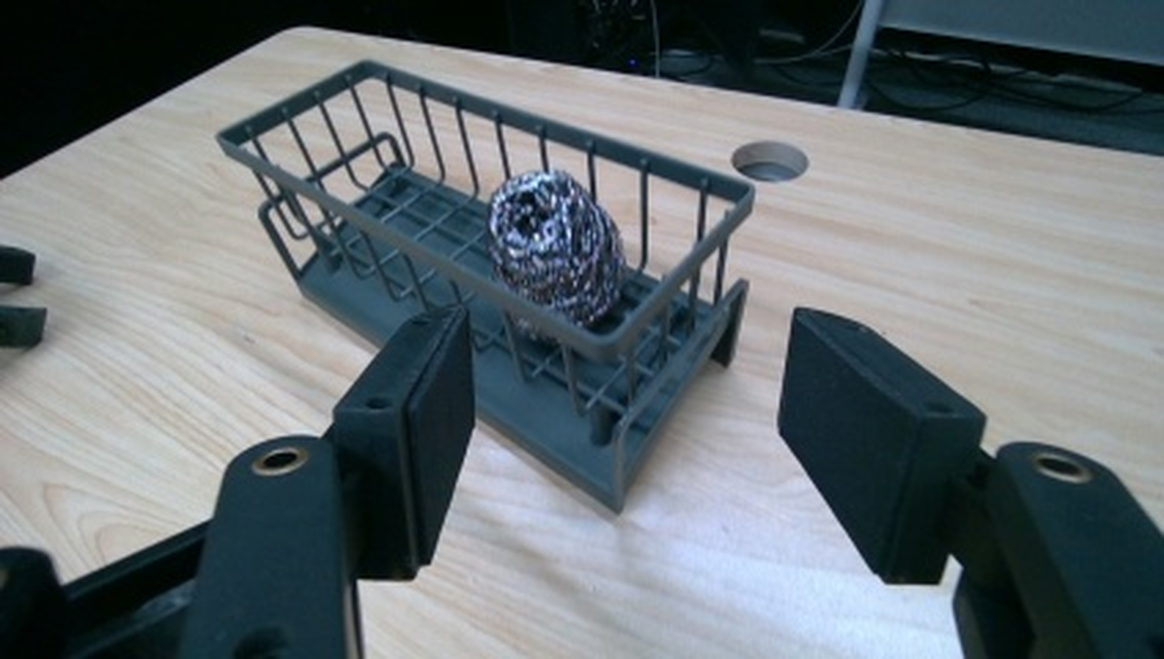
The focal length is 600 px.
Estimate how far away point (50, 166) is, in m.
0.488
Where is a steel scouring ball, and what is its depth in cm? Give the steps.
Pixel: (558, 248)
Edges: (496, 189), (613, 305)
Size in pixels = √((613 - 496)² + (305 - 189)²) = 165 px
Actual size ≈ 6.3 cm
Distance = focal length × actual size / size in pixels = 600 × 6.3 / 165 = 22.9 cm
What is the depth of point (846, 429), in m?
0.083
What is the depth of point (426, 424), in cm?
7.6
